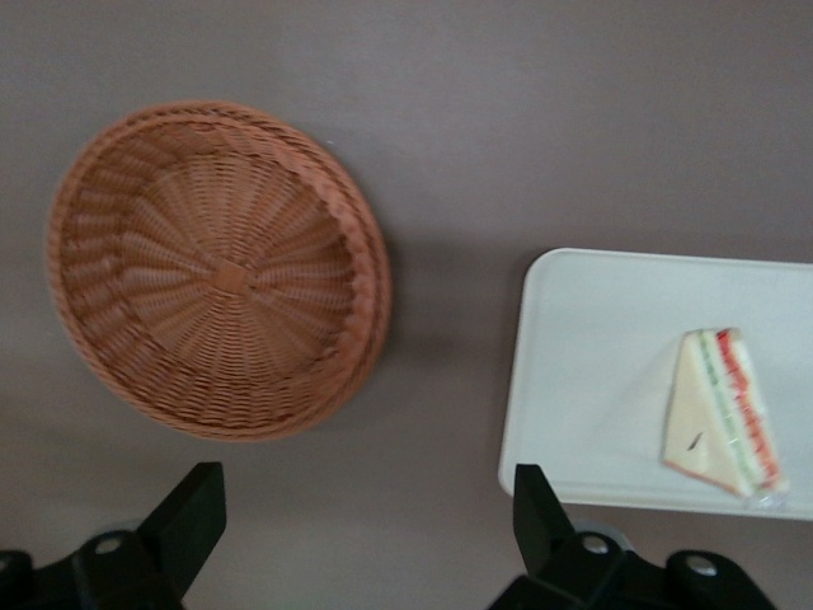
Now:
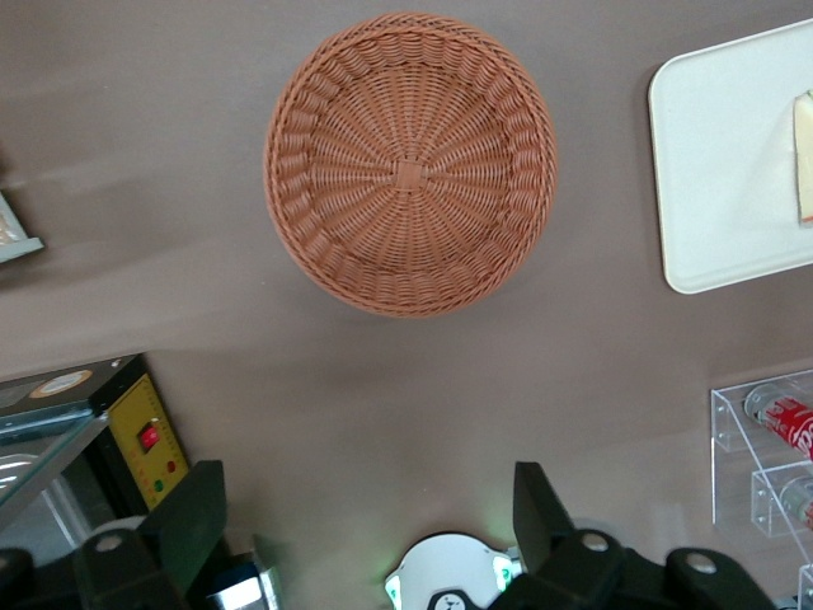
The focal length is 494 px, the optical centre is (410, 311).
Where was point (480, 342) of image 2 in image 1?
[280, 474]
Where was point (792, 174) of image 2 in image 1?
[664, 409]
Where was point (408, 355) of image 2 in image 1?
[196, 461]
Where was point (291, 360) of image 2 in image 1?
[63, 425]
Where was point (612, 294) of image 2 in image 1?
[439, 470]
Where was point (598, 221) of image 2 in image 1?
[441, 391]
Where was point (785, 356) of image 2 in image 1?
hidden
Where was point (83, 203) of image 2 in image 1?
out of view
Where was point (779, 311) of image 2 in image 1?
hidden
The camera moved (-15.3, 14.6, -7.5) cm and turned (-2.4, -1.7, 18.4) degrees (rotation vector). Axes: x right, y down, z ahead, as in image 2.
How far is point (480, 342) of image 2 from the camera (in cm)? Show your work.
Same point in image 1: (280, 474)
Lens distortion: small
Corrected for the turn = (280, 474) rotated by (2.4, 1.7, -18.4) degrees = (351, 480)
Parallax in y = 480 - 342 = 138 px
Pixels from centre = 480 - 311 = 169 px
Depth = (focal length · move down - pixels from centre · move ahead) / parallax = (494 · 14.6 - 169 · (-7.5)) / 138 = (7212.4 - (-1267.5)) / 138 = 8479.9 / 138 = 61.4 cm
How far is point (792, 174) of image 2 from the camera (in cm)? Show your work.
Same point in image 1: (664, 409)
Lens distortion: small
Corrected for the turn = (664, 409) rotated by (2.4, 1.7, -18.4) degrees = (697, 301)
Parallax in y = 301 - 174 = 127 px
Pixels from centre = 301 - 311 = -10 px
Depth = (focal length · move down - pixels from centre · move ahead) / parallax = (494 · 14.6 - (-10) · (-7.5)) / 127 = (7212.4 - 75) / 127 = 7137.4 / 127 = 56.2 cm
